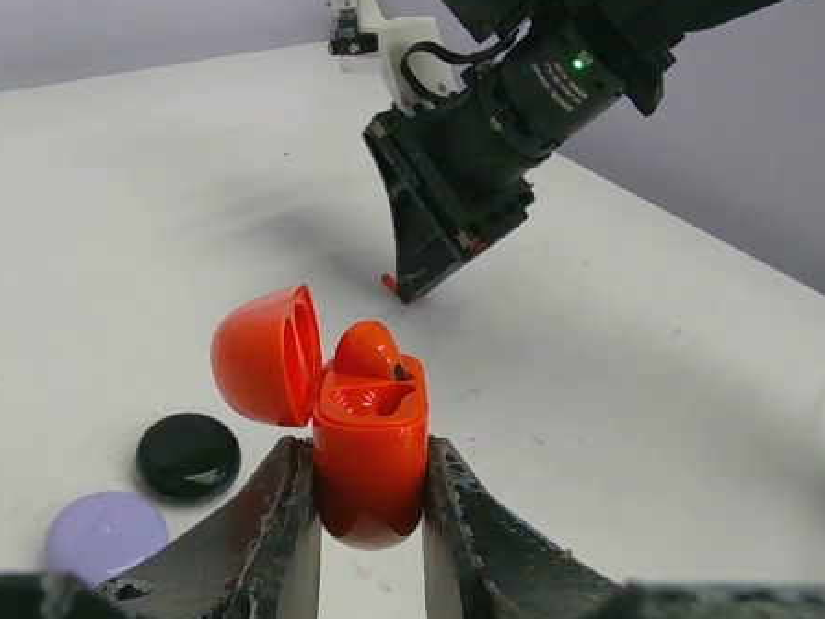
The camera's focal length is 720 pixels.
[request] How much jaw opening does the black disc require? Use a full sentence.
[reply] The real width of the black disc is roughly 1.9 inches.
[request] So how far away from us is the black disc in this picture? Use a full sentence.
[reply] The distance between the camera and the black disc comes out to 13.3 inches.
[request] Distance of the black disc at <190, 455> relative to the lid at <267, 345>? Use a full sentence.
[reply] distance from the lid at <267, 345> to the black disc at <190, 455> is roughly 9.0 inches
